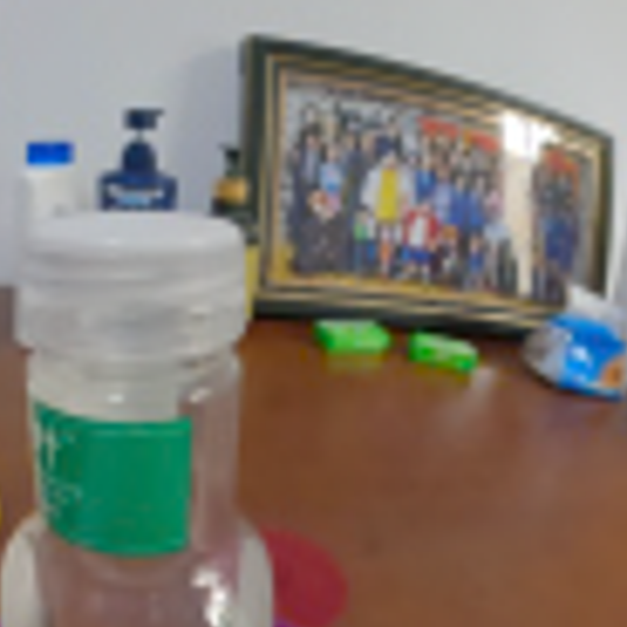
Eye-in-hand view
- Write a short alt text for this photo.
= A clear bottle with a green label stands in front of a framed group photo and other items on a brown surface.
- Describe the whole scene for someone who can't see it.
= A clear bottle with a white lid and a green label stands close to the camera on a reddish-brown surface. Behind it are a dark blue pump bottle, a white bottle with a blue cap, and a framed picture of a group of people leaning near a pale wall. Two small bright green items and a blue and white packet lie near the frame, and something flat and red is partly hidden behind the clear bottle.
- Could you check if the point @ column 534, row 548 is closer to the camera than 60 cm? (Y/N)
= Y
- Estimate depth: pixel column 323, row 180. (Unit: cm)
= 73.1
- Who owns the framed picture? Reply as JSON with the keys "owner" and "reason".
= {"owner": null, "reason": "The photo doesn't show who owns the framed picture, so I can't tell."}
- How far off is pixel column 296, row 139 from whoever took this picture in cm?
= 71.4
